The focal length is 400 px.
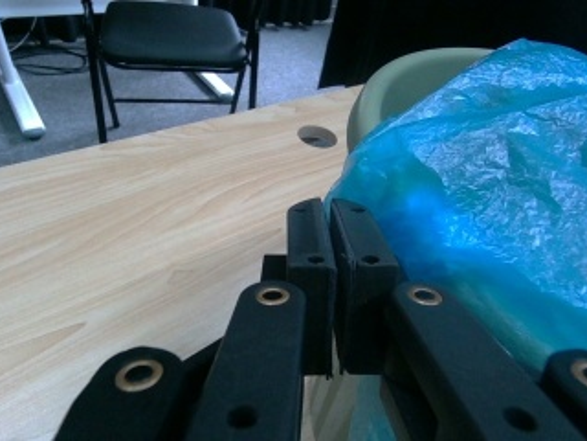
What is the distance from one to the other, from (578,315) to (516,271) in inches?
0.55

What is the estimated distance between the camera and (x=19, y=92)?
142.0 centimetres

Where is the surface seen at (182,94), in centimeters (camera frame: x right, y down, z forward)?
(-46.7, -52.9, 166.8)

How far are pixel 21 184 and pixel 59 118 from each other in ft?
4.195

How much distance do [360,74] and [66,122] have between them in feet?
3.604

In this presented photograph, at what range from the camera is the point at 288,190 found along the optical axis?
0.408 m

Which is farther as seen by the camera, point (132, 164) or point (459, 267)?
point (132, 164)

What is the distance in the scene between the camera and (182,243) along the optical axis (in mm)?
334

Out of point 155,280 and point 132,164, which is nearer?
point 155,280

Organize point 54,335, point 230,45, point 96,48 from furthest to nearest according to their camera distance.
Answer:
1. point 230,45
2. point 96,48
3. point 54,335

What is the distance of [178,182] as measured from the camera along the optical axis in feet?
1.272

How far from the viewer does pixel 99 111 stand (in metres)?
1.044

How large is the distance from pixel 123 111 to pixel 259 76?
703mm

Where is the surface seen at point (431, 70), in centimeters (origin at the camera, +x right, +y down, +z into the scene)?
(7.7, -8.3, 22.2)

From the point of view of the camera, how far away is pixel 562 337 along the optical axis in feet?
0.268

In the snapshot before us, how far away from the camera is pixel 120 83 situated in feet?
5.382

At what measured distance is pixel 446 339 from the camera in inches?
2.44

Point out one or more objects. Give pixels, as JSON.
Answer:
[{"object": "bag", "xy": [532, 157]}]
